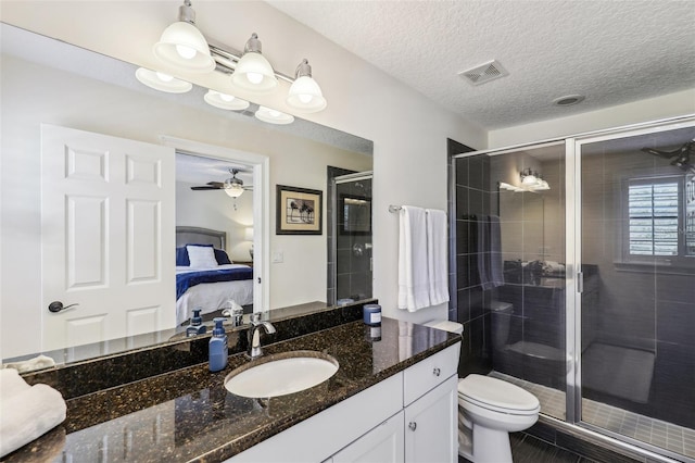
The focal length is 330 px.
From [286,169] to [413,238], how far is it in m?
0.94

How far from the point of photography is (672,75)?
6.77 ft

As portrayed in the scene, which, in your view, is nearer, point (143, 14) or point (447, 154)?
point (143, 14)

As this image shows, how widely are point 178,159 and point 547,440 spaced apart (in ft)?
8.92

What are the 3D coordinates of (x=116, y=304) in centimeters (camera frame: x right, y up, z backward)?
(-74, -24, -107)

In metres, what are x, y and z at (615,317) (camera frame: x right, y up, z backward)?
(1.77, -0.57, -2.19)

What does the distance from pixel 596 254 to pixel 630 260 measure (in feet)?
0.58

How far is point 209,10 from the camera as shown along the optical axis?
1249mm

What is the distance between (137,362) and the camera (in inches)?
41.4

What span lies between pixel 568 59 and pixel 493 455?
2253 millimetres

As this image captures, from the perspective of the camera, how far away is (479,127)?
9.98 ft

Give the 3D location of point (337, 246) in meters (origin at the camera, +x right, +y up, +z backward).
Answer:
(-0.05, -0.08, -1.76)

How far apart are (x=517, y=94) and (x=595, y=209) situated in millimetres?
945

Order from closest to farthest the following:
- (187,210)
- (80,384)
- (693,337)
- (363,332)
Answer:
(80,384), (187,210), (363,332), (693,337)

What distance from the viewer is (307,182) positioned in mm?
1629

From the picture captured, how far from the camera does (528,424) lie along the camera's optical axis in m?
1.74

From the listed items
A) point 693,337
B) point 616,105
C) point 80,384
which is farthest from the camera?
point 616,105

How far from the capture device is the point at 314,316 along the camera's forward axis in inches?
62.4

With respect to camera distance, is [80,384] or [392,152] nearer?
[80,384]

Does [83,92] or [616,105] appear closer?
[83,92]

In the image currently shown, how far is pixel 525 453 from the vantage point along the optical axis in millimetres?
2061

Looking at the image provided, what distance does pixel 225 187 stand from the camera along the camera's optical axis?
133 cm

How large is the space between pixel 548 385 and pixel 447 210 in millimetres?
1473
